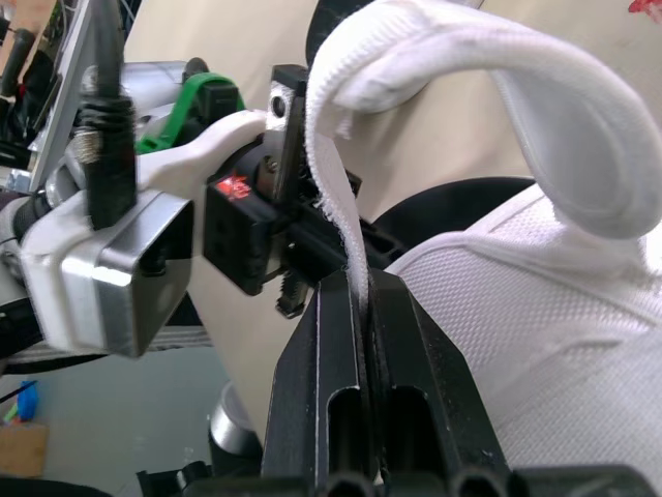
| point column 643, row 321 distance to camera | 82 millimetres |
| point column 184, row 147 distance to camera | 148 millimetres |
| point column 267, row 273 distance to camera | 155 millimetres |
| point column 429, row 63 distance to camera | 61 millimetres |
